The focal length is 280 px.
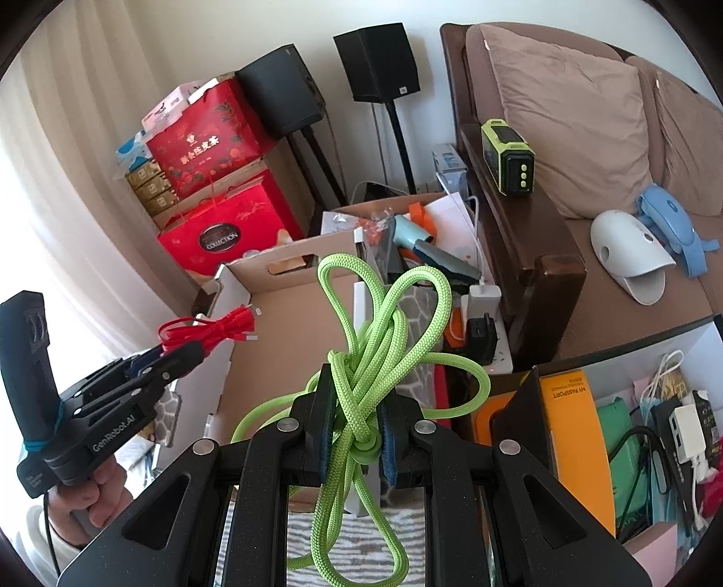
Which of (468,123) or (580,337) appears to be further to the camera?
(468,123)

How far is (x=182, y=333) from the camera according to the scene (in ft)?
0.596

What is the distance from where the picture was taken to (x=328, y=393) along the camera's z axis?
9.5cm

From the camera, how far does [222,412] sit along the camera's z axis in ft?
0.824

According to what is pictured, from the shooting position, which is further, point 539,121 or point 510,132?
point 539,121

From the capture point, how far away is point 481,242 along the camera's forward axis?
0.511 meters

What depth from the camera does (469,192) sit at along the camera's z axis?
667 millimetres

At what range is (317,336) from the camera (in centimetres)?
28.2

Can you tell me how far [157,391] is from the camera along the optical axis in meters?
0.138

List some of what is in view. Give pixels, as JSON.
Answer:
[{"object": "pale curtain", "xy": [68, 180]}]

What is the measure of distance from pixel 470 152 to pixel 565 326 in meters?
0.443

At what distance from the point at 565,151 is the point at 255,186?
2.277ft

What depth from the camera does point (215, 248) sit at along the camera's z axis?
1.988ft

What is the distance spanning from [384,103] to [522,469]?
769mm

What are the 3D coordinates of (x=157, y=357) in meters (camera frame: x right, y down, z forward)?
(-0.154, 0.044, 0.175)

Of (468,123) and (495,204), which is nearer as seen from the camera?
(495,204)

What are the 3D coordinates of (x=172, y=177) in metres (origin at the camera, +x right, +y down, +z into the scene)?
(-0.467, -0.317, 0.554)

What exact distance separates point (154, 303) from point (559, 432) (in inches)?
31.12
